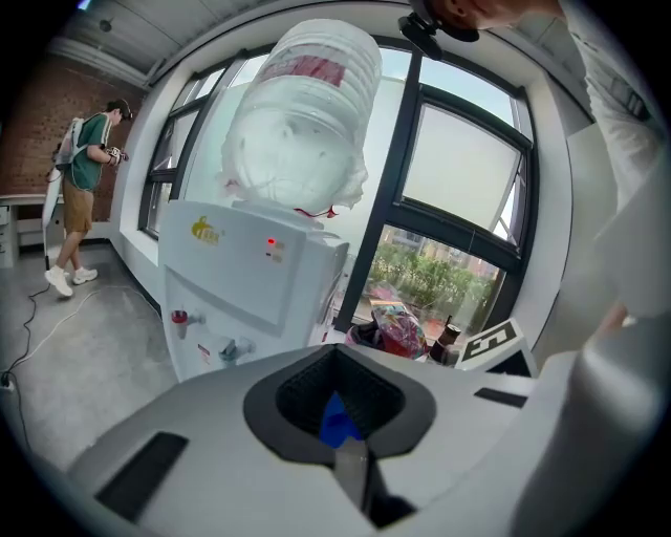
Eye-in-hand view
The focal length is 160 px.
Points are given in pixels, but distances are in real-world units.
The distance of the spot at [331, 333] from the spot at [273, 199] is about seventy-three centimetres.
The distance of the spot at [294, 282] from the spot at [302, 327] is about five centimetres.
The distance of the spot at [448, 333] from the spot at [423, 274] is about thirty-six centimetres.
